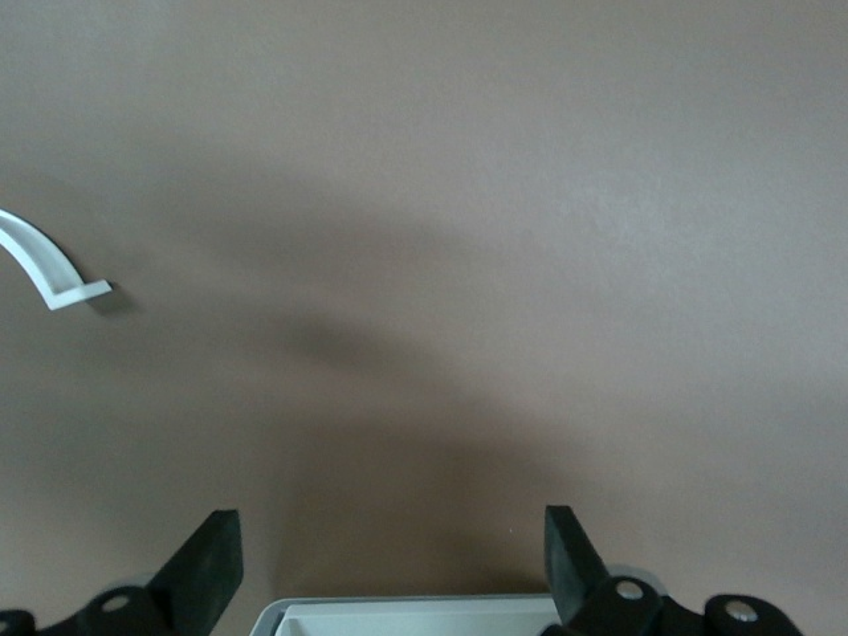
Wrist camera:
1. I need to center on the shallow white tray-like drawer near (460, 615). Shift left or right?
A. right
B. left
A
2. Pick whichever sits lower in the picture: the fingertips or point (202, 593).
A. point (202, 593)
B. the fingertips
A
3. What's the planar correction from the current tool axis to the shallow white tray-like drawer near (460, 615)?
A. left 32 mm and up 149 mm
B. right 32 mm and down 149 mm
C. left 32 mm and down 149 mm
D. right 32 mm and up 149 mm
B
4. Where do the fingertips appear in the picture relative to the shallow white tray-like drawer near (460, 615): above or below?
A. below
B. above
B
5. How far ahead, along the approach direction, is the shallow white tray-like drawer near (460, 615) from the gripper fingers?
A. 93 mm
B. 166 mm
B
